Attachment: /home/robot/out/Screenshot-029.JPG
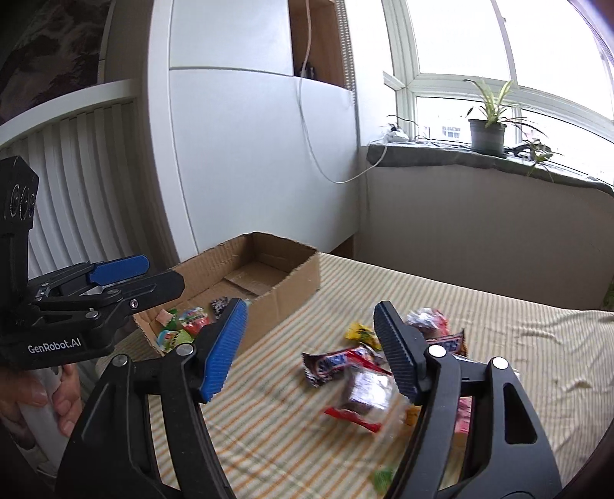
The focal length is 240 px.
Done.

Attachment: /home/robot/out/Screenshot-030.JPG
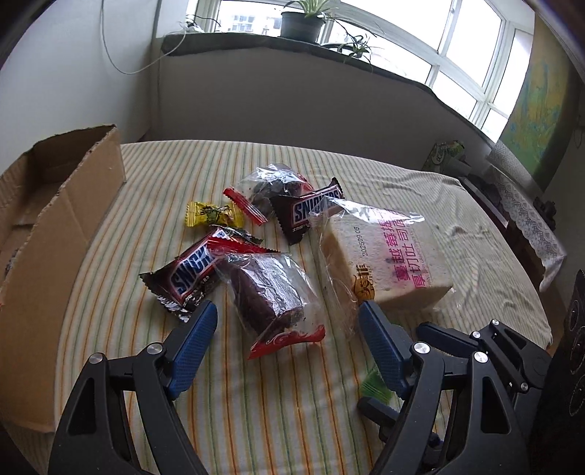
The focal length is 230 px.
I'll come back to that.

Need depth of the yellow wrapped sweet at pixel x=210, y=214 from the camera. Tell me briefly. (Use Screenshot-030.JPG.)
16.9cm from the camera.
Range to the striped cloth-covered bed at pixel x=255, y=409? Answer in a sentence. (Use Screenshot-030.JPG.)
That's 9.2cm.
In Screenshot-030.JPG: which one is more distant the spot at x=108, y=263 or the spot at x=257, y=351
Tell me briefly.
The spot at x=108, y=263.
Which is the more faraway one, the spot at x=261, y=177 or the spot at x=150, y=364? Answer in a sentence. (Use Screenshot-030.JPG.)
The spot at x=261, y=177 is more distant.
